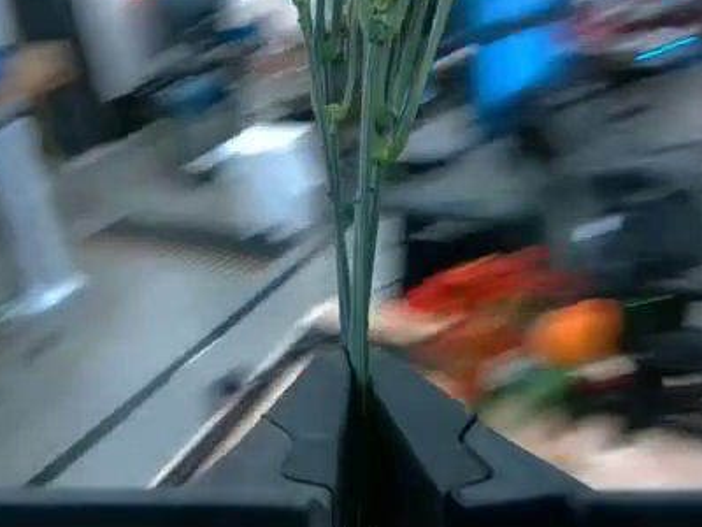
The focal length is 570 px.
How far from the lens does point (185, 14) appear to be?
4.063 metres

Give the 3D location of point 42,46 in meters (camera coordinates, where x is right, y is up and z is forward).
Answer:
(-1.958, 1.379, 3.448)

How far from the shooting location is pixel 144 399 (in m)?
2.137

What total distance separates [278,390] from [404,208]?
18.76 inches

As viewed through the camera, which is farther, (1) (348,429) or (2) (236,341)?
(2) (236,341)

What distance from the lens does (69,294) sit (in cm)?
292.9

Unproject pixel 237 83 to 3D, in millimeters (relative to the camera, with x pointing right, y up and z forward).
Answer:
(-893, 1407, 4402)

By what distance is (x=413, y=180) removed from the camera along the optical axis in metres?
1.254

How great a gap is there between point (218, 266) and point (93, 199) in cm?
178.1

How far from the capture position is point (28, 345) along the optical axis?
2504mm

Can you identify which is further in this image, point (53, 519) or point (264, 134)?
point (264, 134)

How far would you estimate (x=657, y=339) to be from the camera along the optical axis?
514mm

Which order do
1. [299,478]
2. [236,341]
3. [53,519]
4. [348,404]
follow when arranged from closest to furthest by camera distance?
[53,519], [299,478], [348,404], [236,341]

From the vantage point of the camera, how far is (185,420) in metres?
2.027

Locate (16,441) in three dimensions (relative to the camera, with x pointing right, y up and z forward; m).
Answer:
(-1.210, -0.645, 1.939)

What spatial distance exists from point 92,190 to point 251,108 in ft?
4.842

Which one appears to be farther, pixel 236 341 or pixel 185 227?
pixel 185 227

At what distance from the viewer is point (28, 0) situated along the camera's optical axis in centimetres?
331.9

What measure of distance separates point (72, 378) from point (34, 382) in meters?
0.167

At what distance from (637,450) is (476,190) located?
598mm

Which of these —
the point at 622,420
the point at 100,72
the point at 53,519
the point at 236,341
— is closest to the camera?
the point at 53,519

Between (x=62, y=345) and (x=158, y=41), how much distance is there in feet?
8.333

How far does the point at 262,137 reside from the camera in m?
3.376
